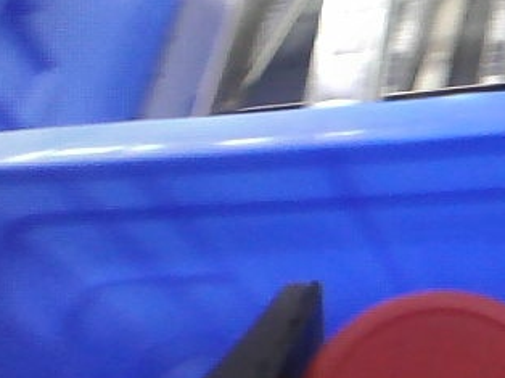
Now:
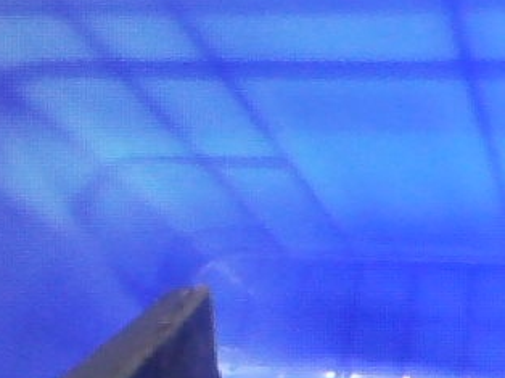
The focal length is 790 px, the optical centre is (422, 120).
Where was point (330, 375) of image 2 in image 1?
out of view
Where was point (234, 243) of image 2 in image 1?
[202, 350]
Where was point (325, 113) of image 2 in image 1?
[255, 240]
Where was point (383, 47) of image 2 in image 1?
[287, 192]
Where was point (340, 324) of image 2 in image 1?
out of view
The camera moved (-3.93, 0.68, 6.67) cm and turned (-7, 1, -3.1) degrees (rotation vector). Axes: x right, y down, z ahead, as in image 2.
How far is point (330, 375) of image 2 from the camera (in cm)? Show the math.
In image 1: out of view, so can't triangulate
Depth ~ 28.8 cm
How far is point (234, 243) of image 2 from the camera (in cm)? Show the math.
In image 1: (202, 350)
Lens distortion: small
With the camera's turn undone = (202, 350) rotated by (7, -1, 3.1) degrees = (184, 237)
Parallax in x = 184 - 234 = -50 px
Pixels from centre = 184 - 422 = -238 px
Depth = (focal length * move right - pixels from centre * move ahead) / parallax = (790 * (-3.93) - (-238) * 6.67) / (-50) = (-3104.7 - (-1587.46)) / (-50) = -1517.24 / (-50) = 30.3 cm
